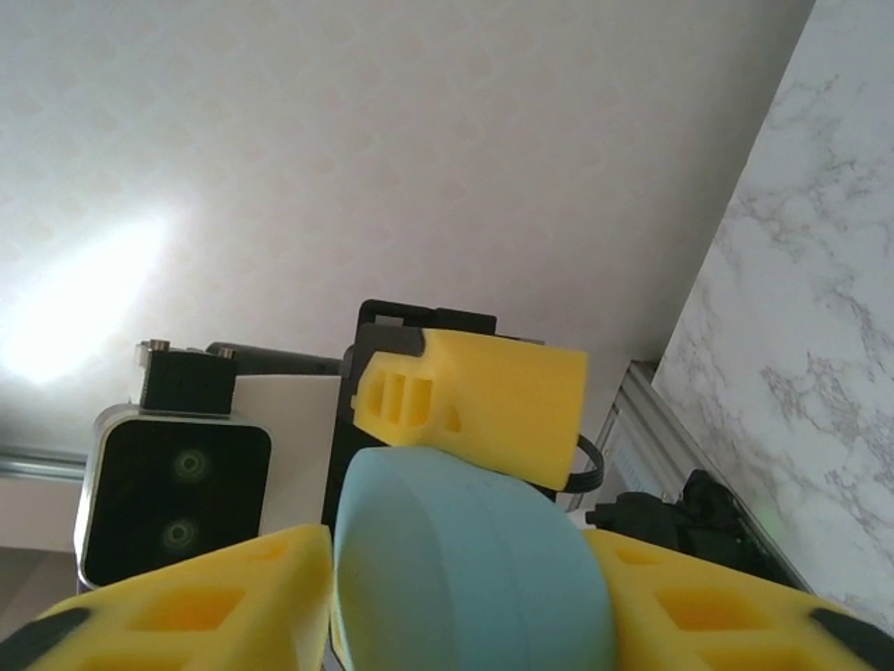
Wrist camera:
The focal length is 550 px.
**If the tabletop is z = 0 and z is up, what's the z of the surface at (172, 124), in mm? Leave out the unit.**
603

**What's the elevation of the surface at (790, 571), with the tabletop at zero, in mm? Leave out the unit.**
0

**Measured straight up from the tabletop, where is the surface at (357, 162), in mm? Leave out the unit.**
409

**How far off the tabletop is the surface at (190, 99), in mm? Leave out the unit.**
586

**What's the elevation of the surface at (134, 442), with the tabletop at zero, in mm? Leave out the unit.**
428

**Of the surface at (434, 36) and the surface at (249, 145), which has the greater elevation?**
surface at (249, 145)

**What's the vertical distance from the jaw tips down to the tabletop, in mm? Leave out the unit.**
359

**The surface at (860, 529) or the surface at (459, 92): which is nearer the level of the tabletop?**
surface at (860, 529)

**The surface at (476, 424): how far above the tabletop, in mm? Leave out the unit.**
358

